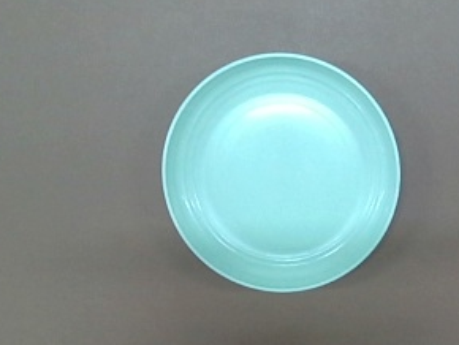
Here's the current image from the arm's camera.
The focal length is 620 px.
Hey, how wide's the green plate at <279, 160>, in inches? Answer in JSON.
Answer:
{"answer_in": 7.7}
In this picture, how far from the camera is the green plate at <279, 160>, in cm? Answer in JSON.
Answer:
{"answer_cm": 52.6}
